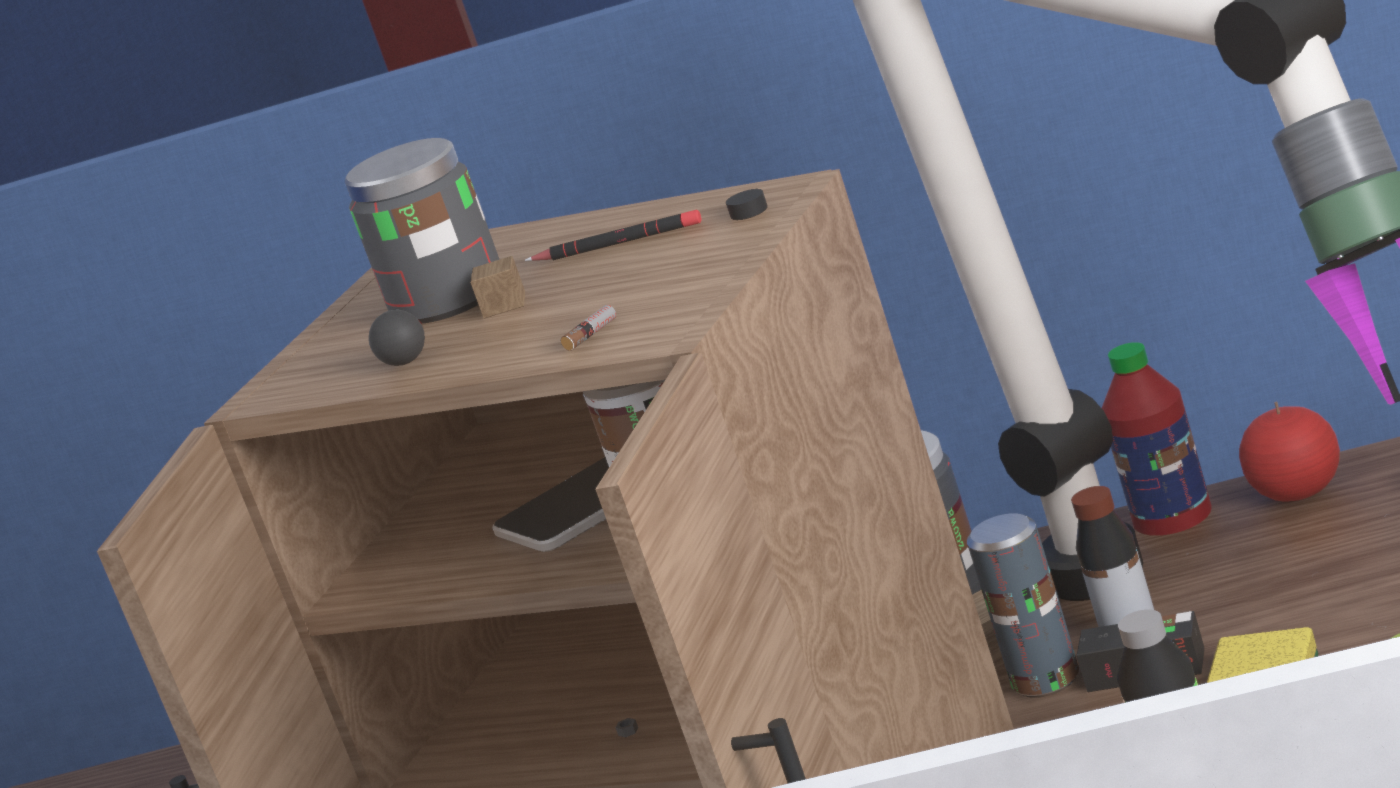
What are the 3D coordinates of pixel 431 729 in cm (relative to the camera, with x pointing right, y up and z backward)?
(-19.1, -23.9, -207.1)

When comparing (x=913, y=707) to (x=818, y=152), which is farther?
(x=818, y=152)

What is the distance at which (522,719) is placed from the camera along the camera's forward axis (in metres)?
2.048

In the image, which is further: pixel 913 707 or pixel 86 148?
pixel 86 148

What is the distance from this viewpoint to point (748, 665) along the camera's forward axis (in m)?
1.724

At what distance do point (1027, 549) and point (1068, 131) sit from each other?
62.7 cm

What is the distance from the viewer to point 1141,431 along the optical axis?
91.80 inches

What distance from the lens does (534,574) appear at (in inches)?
74.52

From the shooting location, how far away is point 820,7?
262.1 cm

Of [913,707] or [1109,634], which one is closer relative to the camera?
[913,707]

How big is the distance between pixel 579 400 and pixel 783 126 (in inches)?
23.99

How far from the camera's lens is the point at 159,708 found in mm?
2954

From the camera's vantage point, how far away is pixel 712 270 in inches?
73.43

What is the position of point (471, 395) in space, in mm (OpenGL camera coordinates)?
(-143, -1, -1813)

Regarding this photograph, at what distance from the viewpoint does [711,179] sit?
2.692 metres

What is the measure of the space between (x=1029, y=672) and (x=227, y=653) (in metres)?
0.639

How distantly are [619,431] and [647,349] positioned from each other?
0.067m
